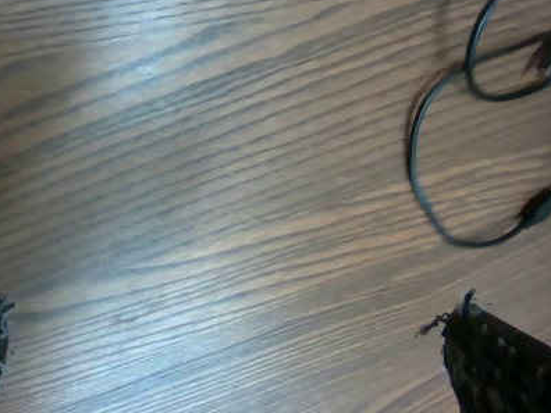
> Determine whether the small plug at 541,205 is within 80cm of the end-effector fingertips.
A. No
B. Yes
B
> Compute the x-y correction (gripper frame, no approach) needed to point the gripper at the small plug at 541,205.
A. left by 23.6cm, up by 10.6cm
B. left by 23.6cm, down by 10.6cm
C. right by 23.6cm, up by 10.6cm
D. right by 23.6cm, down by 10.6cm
D
